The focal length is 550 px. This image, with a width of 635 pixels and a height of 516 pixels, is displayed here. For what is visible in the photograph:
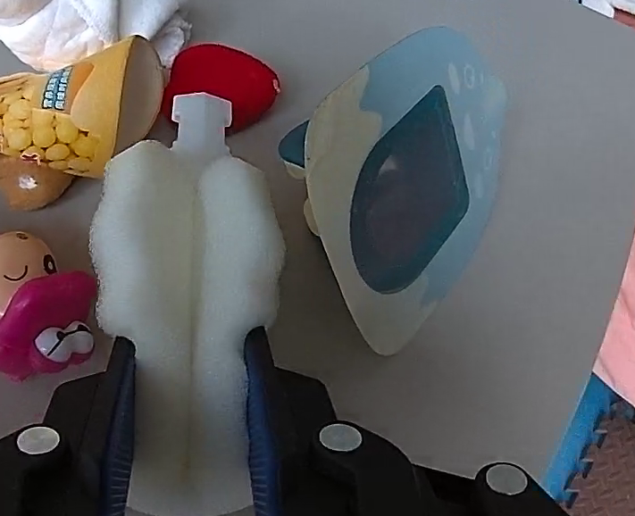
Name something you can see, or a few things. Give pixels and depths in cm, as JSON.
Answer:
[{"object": "red toy", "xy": [226, 81], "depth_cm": 20.3}, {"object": "pink doll toy", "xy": [12, 304], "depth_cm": 12.4}, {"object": "pale blue card", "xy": [413, 206], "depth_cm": 15.3}, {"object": "torn yellow snack bag", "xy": [29, 126], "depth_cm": 14.7}]

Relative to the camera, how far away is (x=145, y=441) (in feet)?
0.33

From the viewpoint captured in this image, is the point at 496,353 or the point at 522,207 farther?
the point at 522,207

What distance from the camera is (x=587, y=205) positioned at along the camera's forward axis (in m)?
0.20

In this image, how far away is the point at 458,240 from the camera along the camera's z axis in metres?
0.18

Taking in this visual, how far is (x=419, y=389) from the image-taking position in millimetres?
157

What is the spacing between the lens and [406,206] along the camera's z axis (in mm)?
151

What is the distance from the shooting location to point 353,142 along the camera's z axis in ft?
0.42

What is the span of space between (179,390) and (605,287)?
153 mm

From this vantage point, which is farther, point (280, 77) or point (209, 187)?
point (280, 77)

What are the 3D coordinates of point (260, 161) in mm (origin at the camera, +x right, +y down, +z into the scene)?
(-21, -37, 206)

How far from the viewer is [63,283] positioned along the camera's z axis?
0.442 feet

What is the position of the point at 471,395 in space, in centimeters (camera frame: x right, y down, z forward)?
(4.7, 4.1, 15.6)

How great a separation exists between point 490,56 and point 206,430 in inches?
9.06

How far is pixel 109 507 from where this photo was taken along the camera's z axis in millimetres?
71

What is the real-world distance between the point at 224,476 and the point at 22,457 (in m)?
0.04

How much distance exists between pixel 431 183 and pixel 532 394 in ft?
0.23

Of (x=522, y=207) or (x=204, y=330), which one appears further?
(x=522, y=207)
